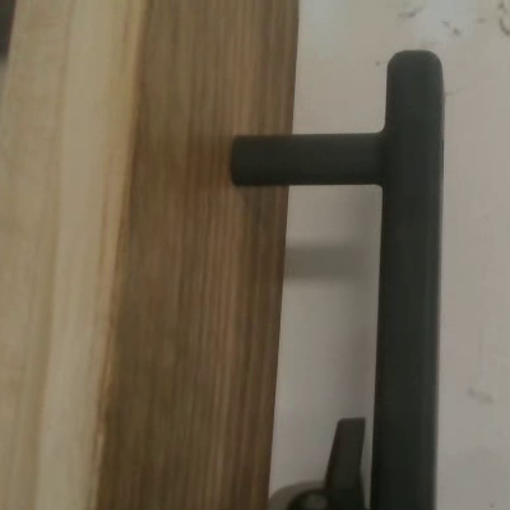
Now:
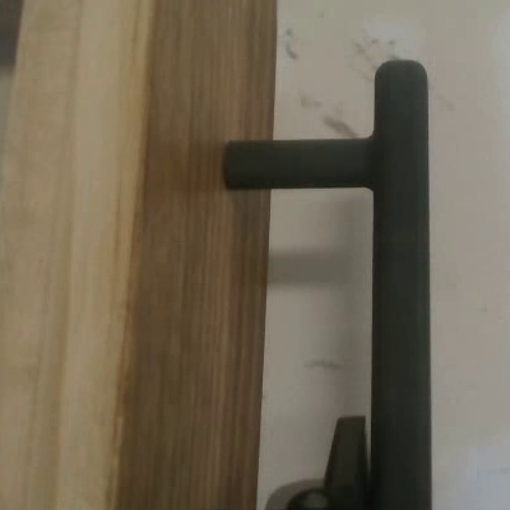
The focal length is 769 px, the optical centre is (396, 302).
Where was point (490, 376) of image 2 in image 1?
out of view
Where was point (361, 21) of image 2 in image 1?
out of view
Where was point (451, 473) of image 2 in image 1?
out of view
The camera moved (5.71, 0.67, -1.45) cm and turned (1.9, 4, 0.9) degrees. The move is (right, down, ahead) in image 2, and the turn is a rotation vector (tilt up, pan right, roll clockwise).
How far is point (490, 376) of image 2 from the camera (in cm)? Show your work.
In image 1: out of view, so can't triangulate
Depth by eye ≈ 25.5 cm
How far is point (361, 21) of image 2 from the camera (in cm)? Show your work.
In image 1: out of view, so can't triangulate
Depth by eye ≈ 29.2 cm
